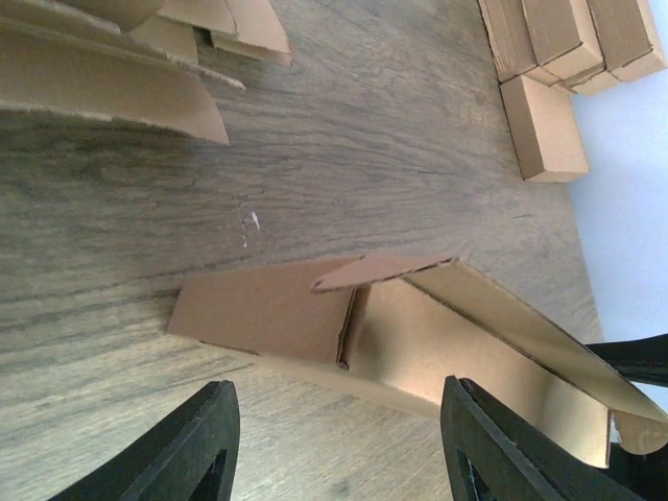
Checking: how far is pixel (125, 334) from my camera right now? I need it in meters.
roughly 0.188 meters
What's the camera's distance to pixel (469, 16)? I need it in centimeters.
roughly 54.0 centimeters
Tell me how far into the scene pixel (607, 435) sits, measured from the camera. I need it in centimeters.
roughly 19.8 centimeters
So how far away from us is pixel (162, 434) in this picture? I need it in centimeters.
roughly 6.5 centimeters
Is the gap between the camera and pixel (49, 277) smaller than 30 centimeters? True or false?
true
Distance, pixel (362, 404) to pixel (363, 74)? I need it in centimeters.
roughly 26.9 centimeters
